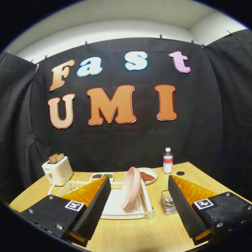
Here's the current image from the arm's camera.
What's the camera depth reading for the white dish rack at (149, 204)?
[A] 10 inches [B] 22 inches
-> [A] 10 inches
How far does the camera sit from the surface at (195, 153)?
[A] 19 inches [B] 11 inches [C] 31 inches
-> [C] 31 inches
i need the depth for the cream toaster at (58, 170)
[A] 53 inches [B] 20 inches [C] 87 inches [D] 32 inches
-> [B] 20 inches
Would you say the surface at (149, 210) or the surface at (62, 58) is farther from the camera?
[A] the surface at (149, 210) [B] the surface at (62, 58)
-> [B] the surface at (62, 58)
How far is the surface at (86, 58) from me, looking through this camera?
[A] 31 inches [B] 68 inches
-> [A] 31 inches
